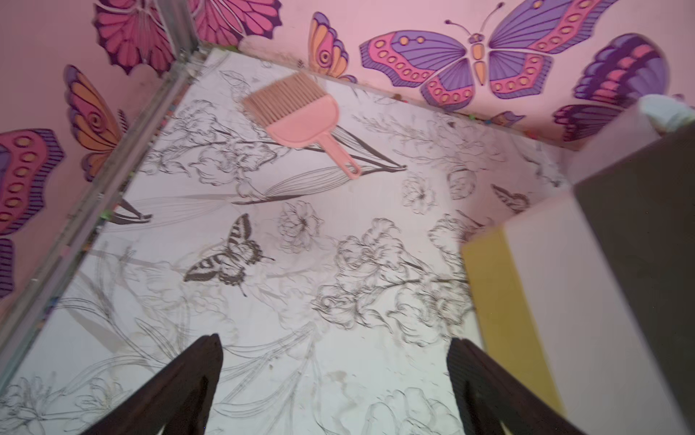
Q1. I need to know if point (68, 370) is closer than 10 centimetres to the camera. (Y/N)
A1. N

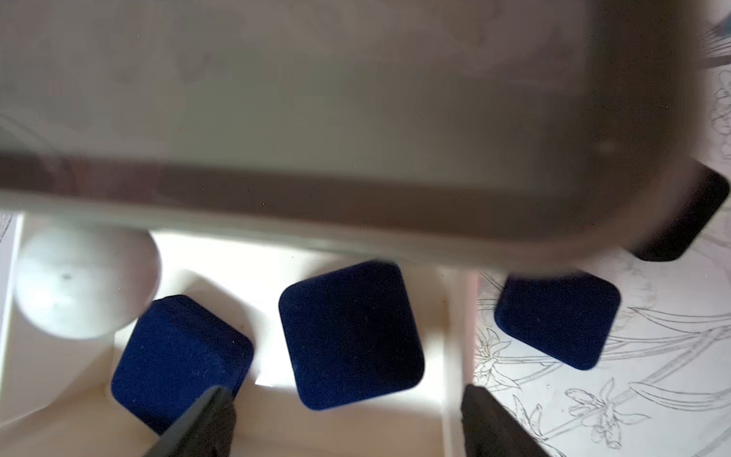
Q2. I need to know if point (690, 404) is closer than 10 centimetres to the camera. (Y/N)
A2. N

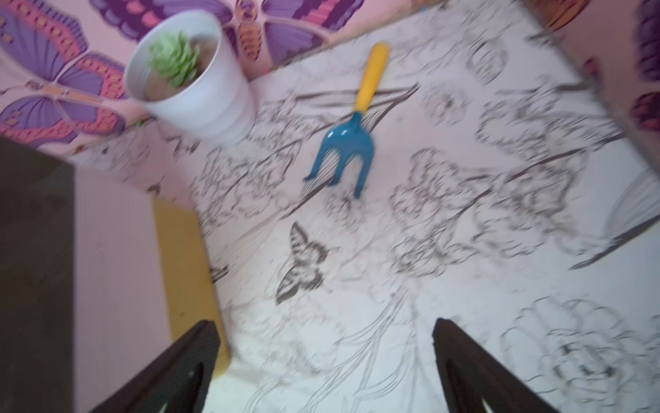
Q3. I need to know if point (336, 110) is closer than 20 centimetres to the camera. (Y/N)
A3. N

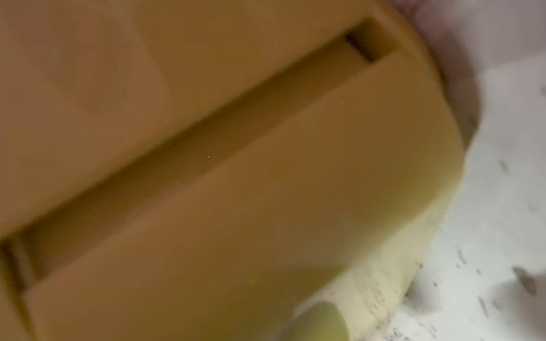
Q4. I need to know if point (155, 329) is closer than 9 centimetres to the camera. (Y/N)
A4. Y

